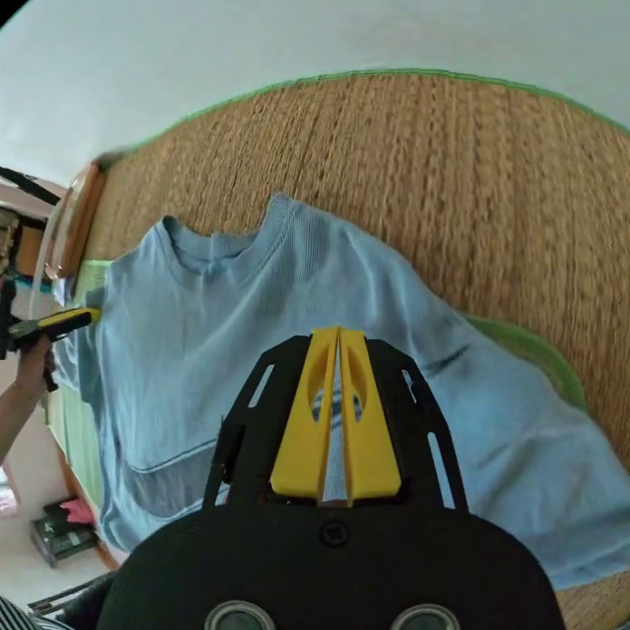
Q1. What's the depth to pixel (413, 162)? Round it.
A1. about 17 centimetres

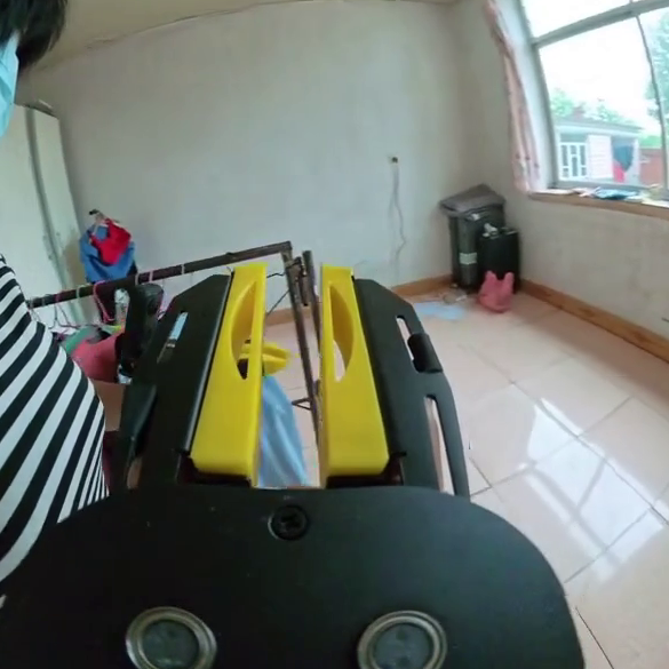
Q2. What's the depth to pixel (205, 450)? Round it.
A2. about 6 centimetres

